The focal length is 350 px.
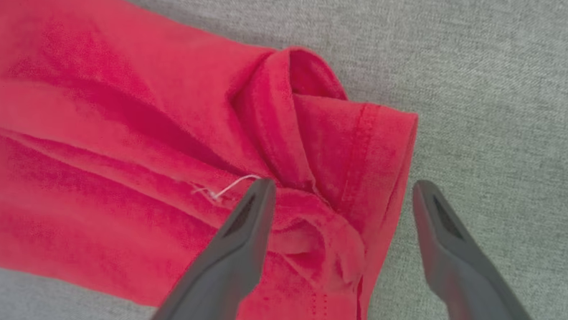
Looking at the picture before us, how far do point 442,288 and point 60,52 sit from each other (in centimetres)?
15.0

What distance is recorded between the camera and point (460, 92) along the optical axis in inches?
4.91

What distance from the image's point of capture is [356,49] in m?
0.13

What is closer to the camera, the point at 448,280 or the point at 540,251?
the point at 448,280

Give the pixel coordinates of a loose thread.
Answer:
(220, 194)

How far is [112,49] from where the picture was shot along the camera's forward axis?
13.3 centimetres

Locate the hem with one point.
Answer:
(375, 157)

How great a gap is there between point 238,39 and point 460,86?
9.0 cm

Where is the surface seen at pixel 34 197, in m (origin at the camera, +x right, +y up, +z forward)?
(-0.104, -0.015, 0.166)

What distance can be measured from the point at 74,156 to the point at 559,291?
0.627 feet

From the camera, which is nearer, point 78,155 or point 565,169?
point 565,169

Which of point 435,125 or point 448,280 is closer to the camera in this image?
point 448,280

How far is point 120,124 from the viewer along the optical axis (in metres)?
0.13

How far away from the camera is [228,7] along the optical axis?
0.475ft

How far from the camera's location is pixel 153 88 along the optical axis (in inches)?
5.10

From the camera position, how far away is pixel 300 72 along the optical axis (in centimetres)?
12.4

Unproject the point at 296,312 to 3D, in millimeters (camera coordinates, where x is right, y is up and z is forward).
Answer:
(5, -57, 140)

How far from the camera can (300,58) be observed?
0.12 m

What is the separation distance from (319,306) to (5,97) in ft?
0.46
